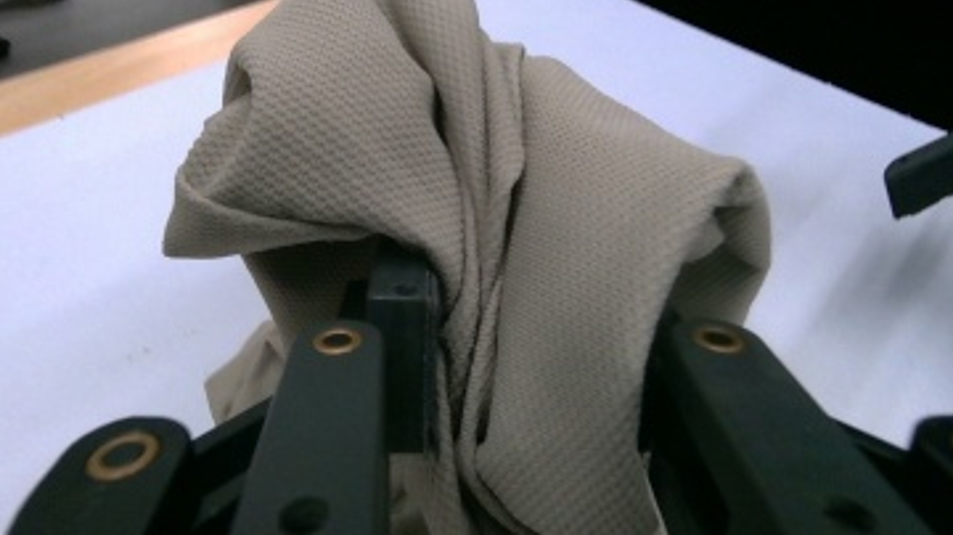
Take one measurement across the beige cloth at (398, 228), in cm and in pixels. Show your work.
Real size ≈ 7.0 cm
Edge pixels: (208, 125), (643, 362)
Size in pixels = √((643 − 208)² + (362 − 125)²) = 495 px
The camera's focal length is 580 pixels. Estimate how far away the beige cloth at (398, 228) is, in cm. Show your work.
Depth = focal length × real size ÷ size in pixels = 580 × 7.0 ÷ 495 = 8.2 cm
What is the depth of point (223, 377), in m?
0.212
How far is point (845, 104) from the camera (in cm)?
37.2
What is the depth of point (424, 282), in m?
0.081
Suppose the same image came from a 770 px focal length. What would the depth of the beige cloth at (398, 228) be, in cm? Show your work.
Depth = focal length × real size ÷ size in pixels = 770 × 7.0 ÷ 495 = 10.9 cm
